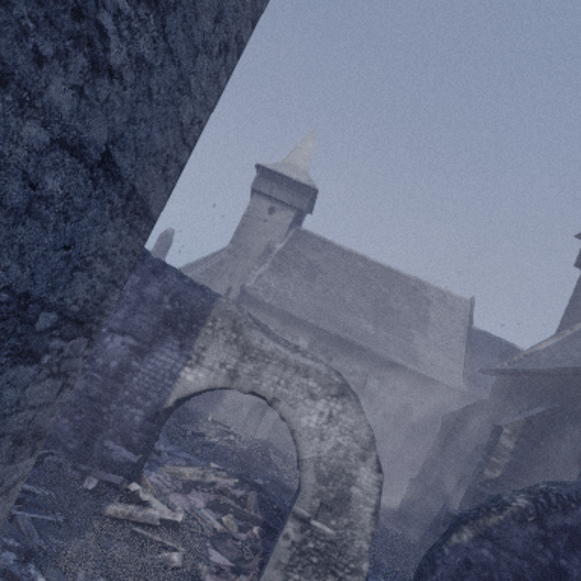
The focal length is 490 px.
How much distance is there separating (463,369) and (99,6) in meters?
28.7

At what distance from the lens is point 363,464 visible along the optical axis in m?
8.43

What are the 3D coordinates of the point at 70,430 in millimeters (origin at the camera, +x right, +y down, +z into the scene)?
(-4206, 2660, 8850)

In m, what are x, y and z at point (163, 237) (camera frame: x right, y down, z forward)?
(-13.70, -5.61, 50.75)

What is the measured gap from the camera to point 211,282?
99.6 feet

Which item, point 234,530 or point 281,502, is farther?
point 281,502

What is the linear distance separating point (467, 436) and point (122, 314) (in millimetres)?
14619

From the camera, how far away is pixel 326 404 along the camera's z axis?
8.70 m

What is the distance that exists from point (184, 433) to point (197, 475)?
4556mm

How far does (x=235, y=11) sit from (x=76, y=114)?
1903 mm

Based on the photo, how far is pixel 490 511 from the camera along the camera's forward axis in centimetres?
734

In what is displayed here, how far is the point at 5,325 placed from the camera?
8.01ft

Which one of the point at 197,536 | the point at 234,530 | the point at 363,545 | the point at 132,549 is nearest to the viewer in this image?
the point at 132,549

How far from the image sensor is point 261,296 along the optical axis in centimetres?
2728

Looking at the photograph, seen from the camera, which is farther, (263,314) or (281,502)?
(263,314)

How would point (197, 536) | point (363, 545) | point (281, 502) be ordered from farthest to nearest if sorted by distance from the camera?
1. point (281, 502)
2. point (197, 536)
3. point (363, 545)

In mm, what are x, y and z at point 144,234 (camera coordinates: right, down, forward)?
(-1158, -440, 3748)

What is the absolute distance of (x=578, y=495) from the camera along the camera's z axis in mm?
7232

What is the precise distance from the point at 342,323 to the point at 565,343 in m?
12.0

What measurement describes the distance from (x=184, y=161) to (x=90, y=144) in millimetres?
1428

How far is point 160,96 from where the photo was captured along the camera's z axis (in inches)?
120

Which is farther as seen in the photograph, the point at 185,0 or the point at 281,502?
the point at 281,502

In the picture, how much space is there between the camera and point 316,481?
8.36m
